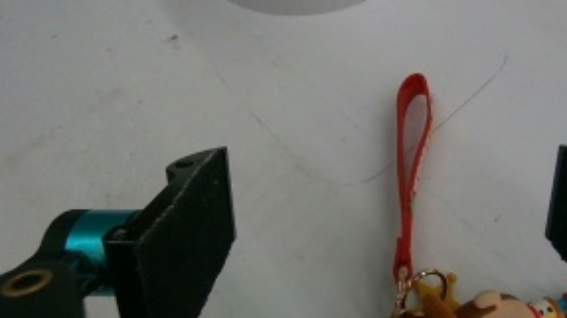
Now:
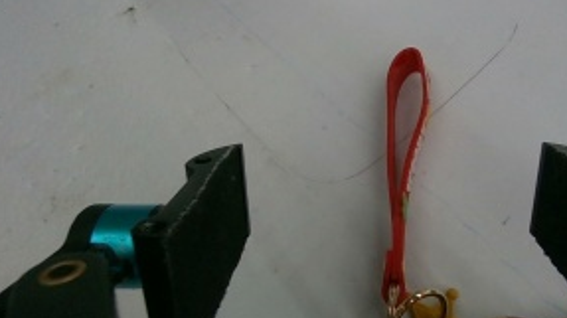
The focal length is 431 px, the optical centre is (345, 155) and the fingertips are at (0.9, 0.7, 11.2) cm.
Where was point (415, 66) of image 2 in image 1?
[421, 88]
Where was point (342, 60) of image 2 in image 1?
[358, 83]
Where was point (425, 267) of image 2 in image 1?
[429, 256]
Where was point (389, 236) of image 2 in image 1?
[399, 227]
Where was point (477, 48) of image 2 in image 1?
[473, 75]
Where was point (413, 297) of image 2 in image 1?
[418, 275]
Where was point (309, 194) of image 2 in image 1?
[329, 195]
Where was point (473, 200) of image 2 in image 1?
[469, 200]
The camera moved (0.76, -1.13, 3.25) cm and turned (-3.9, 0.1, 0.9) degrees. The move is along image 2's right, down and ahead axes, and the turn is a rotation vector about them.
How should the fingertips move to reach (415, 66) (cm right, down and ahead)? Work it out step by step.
Match in image 1: (421, 88)
Lens distortion: small, but there's too little parallax to triangulate reliably
Depth by eye ≈ 19.7 cm
Right of the camera = (x − centre x) × depth ÷ focal length = (415 − 345) × 19.7 ÷ 431 = 3.2 cm
Down from the camera = (y − centre y) × depth ÷ focal length = (66 − 155) × 19.7 ÷ 431 = -4.1 cm
From the fingertips = (right, down, depth) − fingertips = (3.2, -4.1, 19.7) − (0.9, 0.7, 11.2) = (2.3, -4.8, 8.5) cm
Between the fingers? no
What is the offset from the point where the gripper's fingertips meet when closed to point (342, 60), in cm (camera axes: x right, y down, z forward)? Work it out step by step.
Match in image 1: (358, 83)
Lens distortion: small
With the camera's turn undone = (358, 83) rotated by (3.9, -0.1, -0.9) degrees = (356, 52)
Parallax in x = 356 − 342 = 14 px
Pixels from centre = 356 − 345 = 11 px
Depth = (focal length × move right − pixels from centre × move ahead) ÷ parallax = (431 × 0.76 − 11 × 3.25) ÷ 14 = (327.56 − 35.75) ÷ 14 = 291.81 ÷ 14 = 20.8 cm
Right of the camera = (x − centre x) × depth ÷ focal length = (342 − 345) × 20.8 ÷ 431 = -0.1 cm
Down from the camera = (y − centre y) × depth ÷ focal length = (60 − 155) × 20.8 ÷ 431 = -4.6 cm
From the fingertips = (right, down, depth) − fingertips = (-0.1, -4.6, 20.8) − (0.9, 0.7, 11.2) = (-1.0, -5.3, 9.6) cm
Between the fingers? no
